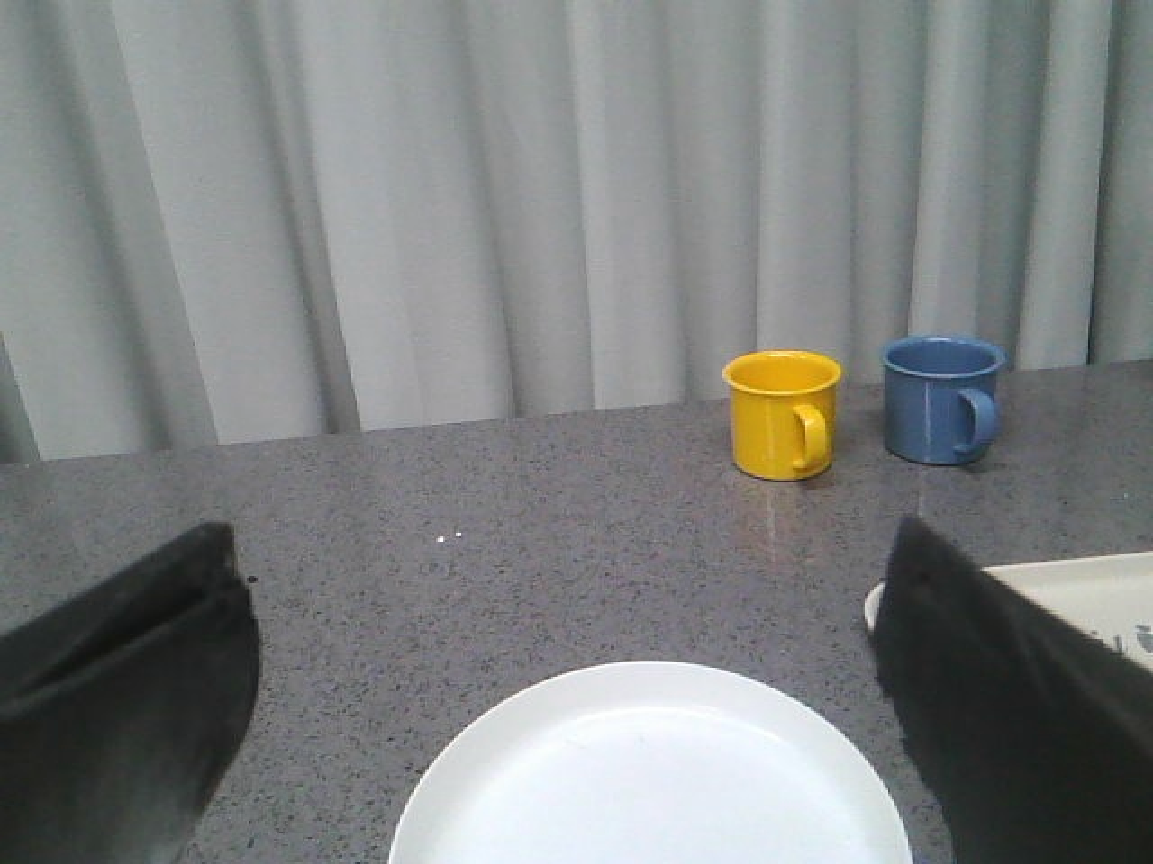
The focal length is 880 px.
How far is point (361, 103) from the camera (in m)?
0.643
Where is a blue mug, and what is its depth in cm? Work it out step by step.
Position in the image: (943, 422)
Edge pixels: (944, 335), (944, 463)
Apparent span = 463 - 335 = 128 px
True span ≈ 9.2 cm
Distance from the camera = focal length * true span / apparent span = 880 * 9.2 / 128 = 63.2 cm
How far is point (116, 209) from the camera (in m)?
0.694
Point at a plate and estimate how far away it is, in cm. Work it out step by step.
Position in the image: (638, 764)
Edge pixels: (433, 763), (869, 763)
Apparent span = 869 - 433 = 436 px
True span ≈ 17.4 cm
Distance from the camera = focal length * true span / apparent span = 880 * 17.4 / 436 = 35.1 cm
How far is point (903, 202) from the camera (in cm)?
69.5
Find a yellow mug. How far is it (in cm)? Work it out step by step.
Position in the image: (782, 391)
Edge pixels: (781, 350), (781, 479)
Apparent span = 479 - 350 = 129 px
True span ≈ 9.3 cm
Distance from the camera = focal length * true span / apparent span = 880 * 9.3 / 129 = 63.4 cm
